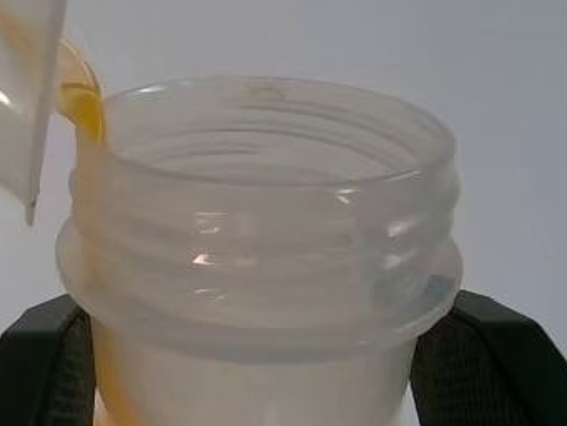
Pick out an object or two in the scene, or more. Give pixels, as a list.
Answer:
- thin orange stream (78, 107)

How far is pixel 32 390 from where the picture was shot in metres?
0.064

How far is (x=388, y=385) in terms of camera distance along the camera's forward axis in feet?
0.300

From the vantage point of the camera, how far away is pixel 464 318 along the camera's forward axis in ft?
0.275

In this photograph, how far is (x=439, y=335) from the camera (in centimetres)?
8.7

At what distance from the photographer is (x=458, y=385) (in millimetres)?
83

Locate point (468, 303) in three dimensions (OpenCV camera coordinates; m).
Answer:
(0.023, 0.012, 0.087)

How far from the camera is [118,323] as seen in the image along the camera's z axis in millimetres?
76

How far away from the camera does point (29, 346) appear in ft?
0.228

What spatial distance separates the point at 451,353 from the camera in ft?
0.277
